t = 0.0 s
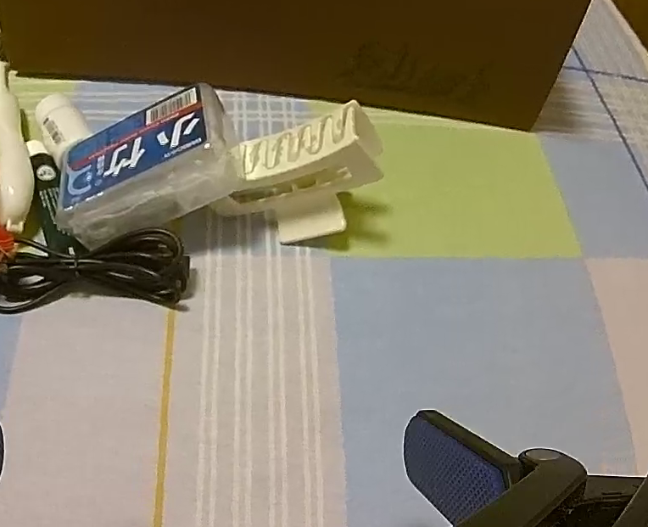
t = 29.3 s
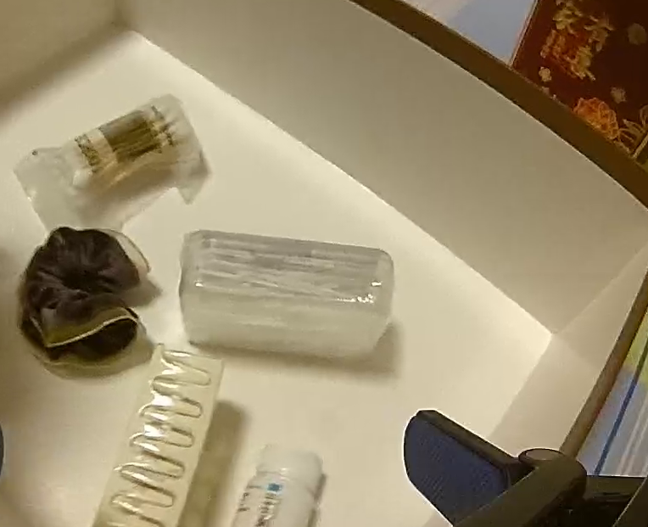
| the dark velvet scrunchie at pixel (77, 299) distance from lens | 24.1 centimeters |
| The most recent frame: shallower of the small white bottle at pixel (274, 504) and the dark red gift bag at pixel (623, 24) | the small white bottle |
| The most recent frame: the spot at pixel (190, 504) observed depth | 24.2 centimeters |
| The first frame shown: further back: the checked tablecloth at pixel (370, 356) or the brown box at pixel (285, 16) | the brown box |
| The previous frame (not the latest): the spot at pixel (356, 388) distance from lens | 27.3 centimeters |
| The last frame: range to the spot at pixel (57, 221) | 29.1 centimeters |
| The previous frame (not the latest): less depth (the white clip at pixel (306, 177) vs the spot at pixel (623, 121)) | the white clip at pixel (306, 177) |
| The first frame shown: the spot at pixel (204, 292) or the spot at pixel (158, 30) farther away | the spot at pixel (158, 30) |
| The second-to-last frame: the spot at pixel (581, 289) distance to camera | 32.4 centimeters |
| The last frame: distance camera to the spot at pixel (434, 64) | 26.0 centimeters |
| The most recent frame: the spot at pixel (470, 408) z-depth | 28.8 centimeters |
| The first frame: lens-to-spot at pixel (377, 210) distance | 33.3 centimeters |
